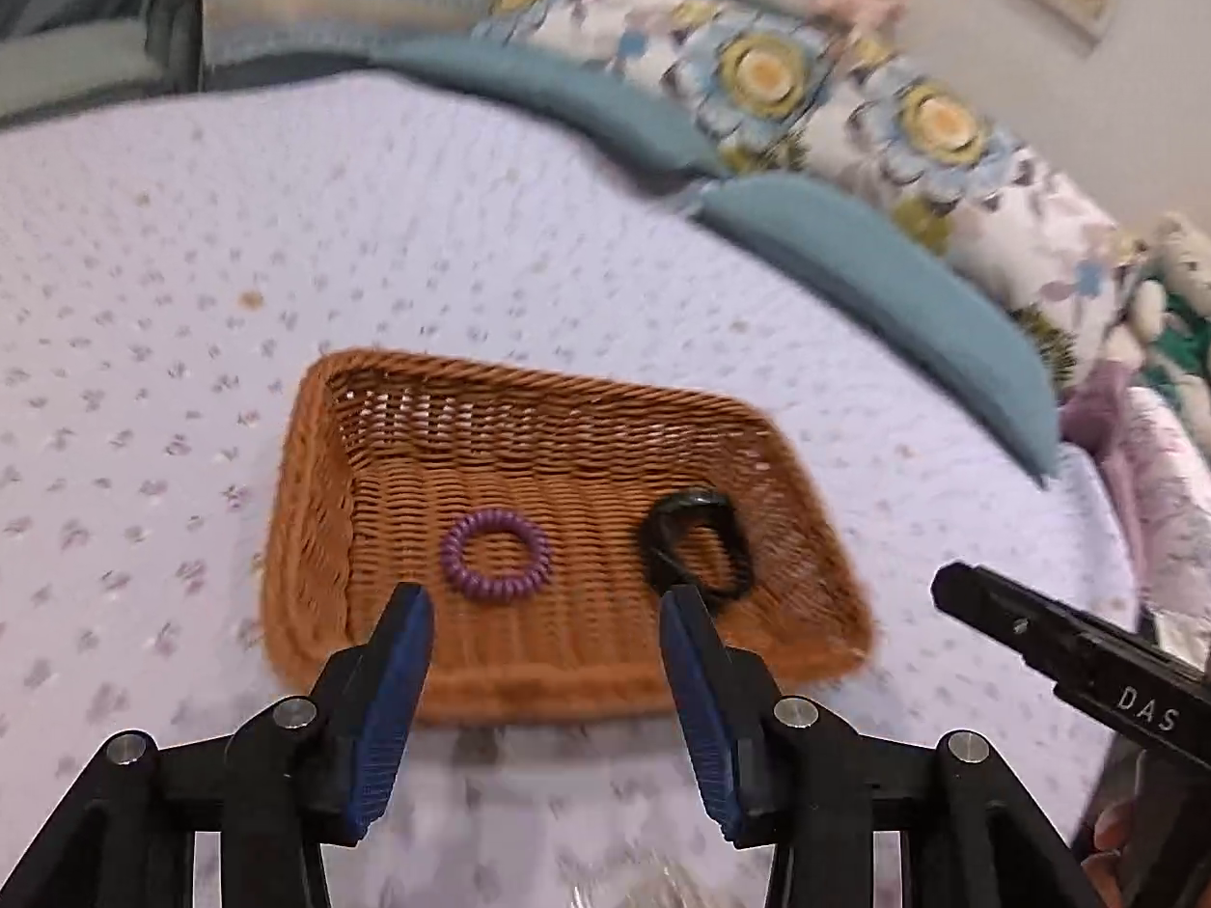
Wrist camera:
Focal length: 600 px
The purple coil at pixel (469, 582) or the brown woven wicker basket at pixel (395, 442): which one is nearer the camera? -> the purple coil
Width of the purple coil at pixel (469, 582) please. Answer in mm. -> 54 millimetres
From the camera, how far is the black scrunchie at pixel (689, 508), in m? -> 0.308 metres
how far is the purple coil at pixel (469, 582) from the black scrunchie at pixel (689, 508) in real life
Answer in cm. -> 12.1 centimetres
